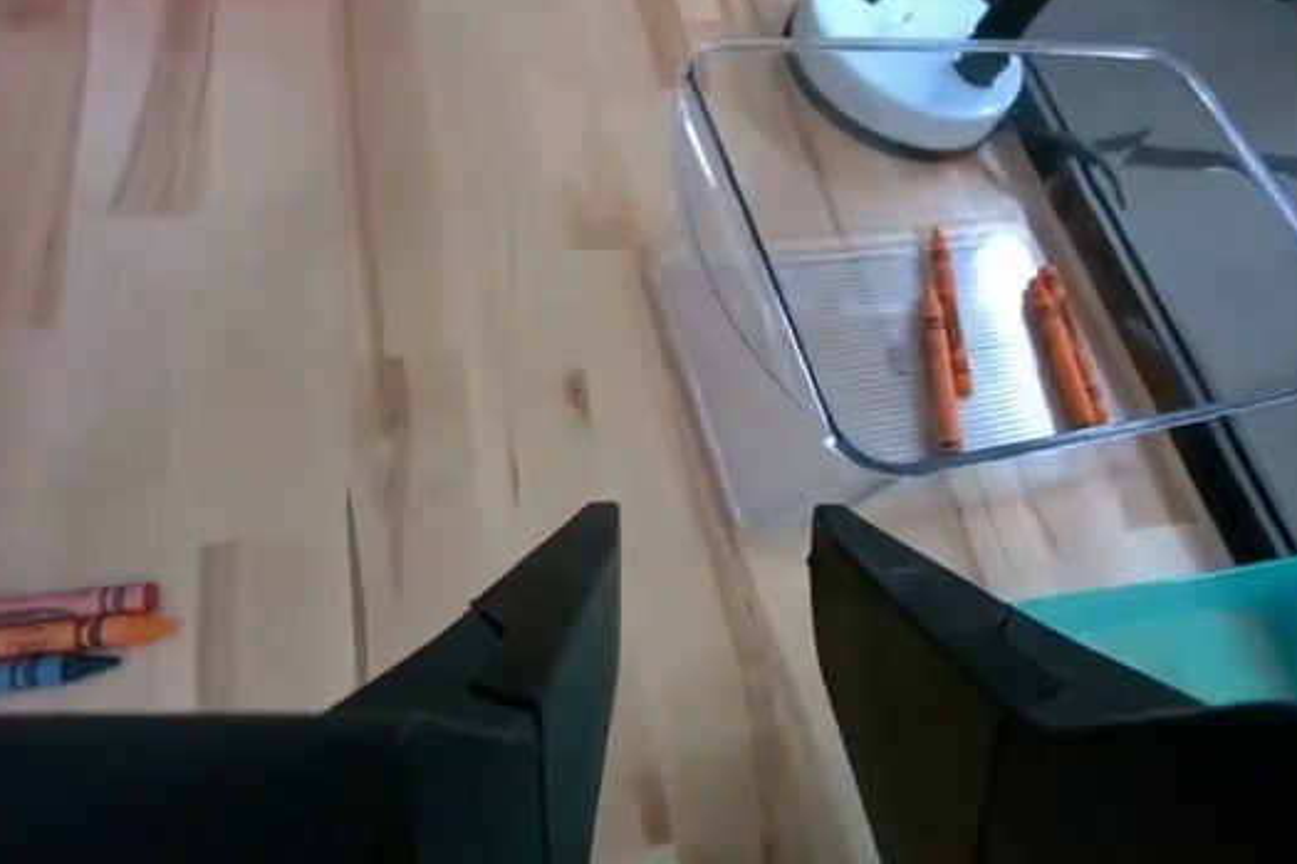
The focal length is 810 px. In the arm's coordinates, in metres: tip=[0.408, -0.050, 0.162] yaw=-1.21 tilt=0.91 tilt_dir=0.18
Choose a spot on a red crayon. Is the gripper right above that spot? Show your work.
Red crayon: at (112, 600)
Spot straight below the gripper: (571, 737)
Offset right in the image: about -0.135 m
Offset up in the image: about 0.030 m
Image right, in the arm's axes = (cos(yaw), sin(yaw)) = (cos(-1.21), sin(-1.21)) = (0.353, -0.936)
Image up, in the arm's axes = (-sin(yaw), cos(yaw)) = (0.936, 0.353)
Move = offset right * image right + offset up * image up = -0.135 * (0.353, -0.936) + 0.030 * (0.936, 0.353) = (-0.020, 0.137) m
Target = tip + move = (0.408, -0.050) + (-0.020, 0.137) = (0.388, 0.087) m
Distance to move = sqrt((-0.020)^2 + 0.137^2) = 0.138 m
Lined up (within 0.02 m)? 0.138 >= 0.02, so no
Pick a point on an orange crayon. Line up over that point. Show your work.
Orange crayon: at (63, 637)
Spot straight below the gripper: (571, 737)
Offset right in the image: about -0.144 m
Offset up in the image: about 0.019 m
Image right, in the arm's axes = (cos(yaw), sin(yaw)) = (cos(-1.21), sin(-1.21)) = (0.353, -0.936)
Image up, in the arm's axes = (-sin(yaw), cos(yaw)) = (0.936, 0.353)
Move = offset right * image right + offset up * image up = -0.144 * (0.353, -0.936) + 0.019 * (0.936, 0.353) = (-0.033, 0.141) m
Target = tip + move = (0.408, -0.050) + (-0.033, 0.141) = (0.375, 0.091) m
Distance to move = sqrt((-0.033)^2 + 0.141^2) = 0.145 m
Lined up before the move (within 0.02 m)? 0.145 >= 0.02, so no
